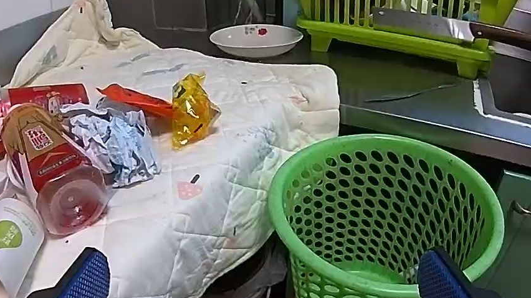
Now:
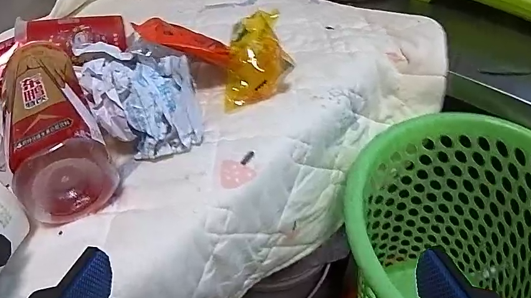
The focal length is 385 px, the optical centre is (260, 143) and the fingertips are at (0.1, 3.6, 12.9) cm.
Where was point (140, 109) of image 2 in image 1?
[118, 148]
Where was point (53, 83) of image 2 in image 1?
[53, 131]
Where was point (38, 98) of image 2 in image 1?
[45, 142]
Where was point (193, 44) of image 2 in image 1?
[146, 102]
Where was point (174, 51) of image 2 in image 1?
[133, 107]
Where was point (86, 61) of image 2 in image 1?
[73, 116]
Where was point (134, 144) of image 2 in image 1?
[112, 176]
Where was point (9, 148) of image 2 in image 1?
[30, 178]
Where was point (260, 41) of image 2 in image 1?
[194, 97]
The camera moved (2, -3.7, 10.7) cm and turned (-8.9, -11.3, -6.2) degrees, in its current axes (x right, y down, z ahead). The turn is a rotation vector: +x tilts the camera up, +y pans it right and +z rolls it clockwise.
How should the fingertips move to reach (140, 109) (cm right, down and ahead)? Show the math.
In image 1: (118, 148)
Lens distortion: too large to triangulate
Depth by eye: about 24.4 cm
Right of the camera: about -7.9 cm
Down from the camera: about -2.3 cm
Offset = (right, down, depth) - fingertips = (-7.9, -2.3, 24.4) - (0.1, 3.6, 12.9) = (-8.0, -5.9, 11.5) cm
Between the fingers? no
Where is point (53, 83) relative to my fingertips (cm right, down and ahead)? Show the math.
In image 1: (53, 131)
Lens distortion: noticeable, but triangulation still works here
Corrected for the turn = (53, 131) rotated by (8.9, 11.3, 6.2) degrees = (145, 56)
Shift in x = 145 - 53 = 92 px
Pixels from centre = 145 - 260 = -115 px
Depth = (focal length * move right - pixels from centre * move ahead) / shift = (385 * 2 - (-115) * 10.7) / 92 = (770 - (-1230.5)) / 92 = 2000.5 / 92 = 21.7 cm
Right of the camera: about -13.1 cm
Down from the camera: about -3.8 cm
Offset = (right, down, depth) - fingertips = (-13.1, -3.8, 21.7) - (0.1, 3.6, 12.9) = (-13.2, -7.4, 8.8) cm
Between the fingers? no
